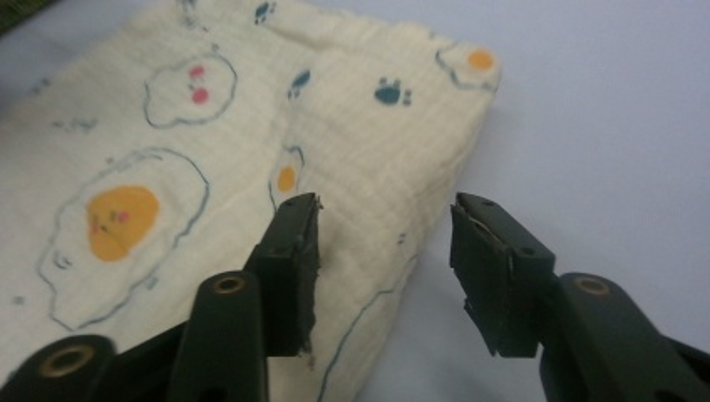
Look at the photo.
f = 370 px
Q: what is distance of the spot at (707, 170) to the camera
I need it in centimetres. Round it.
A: Roughly 13 cm.
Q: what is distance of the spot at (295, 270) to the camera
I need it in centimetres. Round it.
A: Roughly 7 cm.
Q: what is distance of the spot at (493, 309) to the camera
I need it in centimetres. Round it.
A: Roughly 8 cm.
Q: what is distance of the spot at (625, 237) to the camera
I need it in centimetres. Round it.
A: Roughly 12 cm.
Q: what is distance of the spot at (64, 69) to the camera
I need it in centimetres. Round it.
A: Roughly 21 cm.
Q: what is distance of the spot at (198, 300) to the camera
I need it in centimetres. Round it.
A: Roughly 6 cm.
